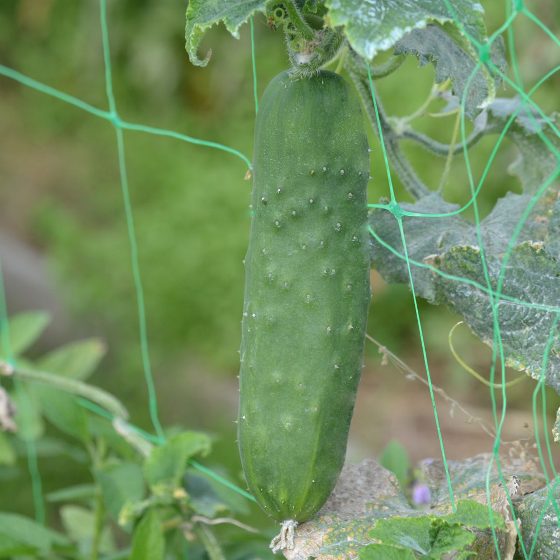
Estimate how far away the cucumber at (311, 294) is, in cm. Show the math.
Edge pixels: (323, 69), (294, 522)
Actual span ≈ 16.7 cm
Apparent span = √((323 − 294)² + (522 − 69)²) = 454 px
Focal length ≈ 2150 px
Depth = focal length × actual span ÷ apparent span = 2150 × 16.7 ÷ 454 = 79.1 cm
